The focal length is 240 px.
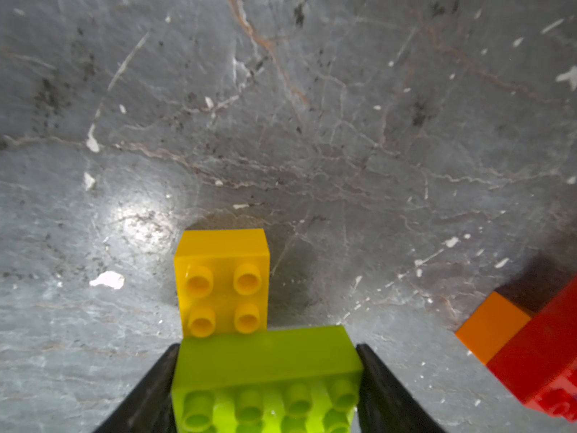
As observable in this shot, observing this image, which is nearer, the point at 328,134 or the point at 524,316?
the point at 328,134

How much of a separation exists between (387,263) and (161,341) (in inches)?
4.12

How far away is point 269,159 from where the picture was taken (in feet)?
0.272

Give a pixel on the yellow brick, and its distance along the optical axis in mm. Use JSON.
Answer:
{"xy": [223, 285], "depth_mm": 83}

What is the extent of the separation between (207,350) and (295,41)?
0.325ft

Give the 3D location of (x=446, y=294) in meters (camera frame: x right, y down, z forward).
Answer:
(0.079, 0.036, 0.127)

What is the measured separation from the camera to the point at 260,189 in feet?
0.282

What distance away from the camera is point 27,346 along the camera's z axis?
0.090m

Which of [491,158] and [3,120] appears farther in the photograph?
[491,158]

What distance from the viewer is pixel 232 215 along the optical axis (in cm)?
8.8

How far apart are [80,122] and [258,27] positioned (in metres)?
0.058

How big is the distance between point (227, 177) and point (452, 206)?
0.305 feet

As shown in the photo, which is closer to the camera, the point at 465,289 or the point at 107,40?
the point at 107,40

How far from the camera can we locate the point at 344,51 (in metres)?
0.075

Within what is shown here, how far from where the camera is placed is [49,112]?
0.064 meters

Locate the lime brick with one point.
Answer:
(267, 360)

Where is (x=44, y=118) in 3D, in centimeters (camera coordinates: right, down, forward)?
(-7.0, -2.6, 6.5)

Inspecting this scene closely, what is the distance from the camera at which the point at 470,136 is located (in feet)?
0.313

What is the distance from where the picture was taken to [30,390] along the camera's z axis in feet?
0.323
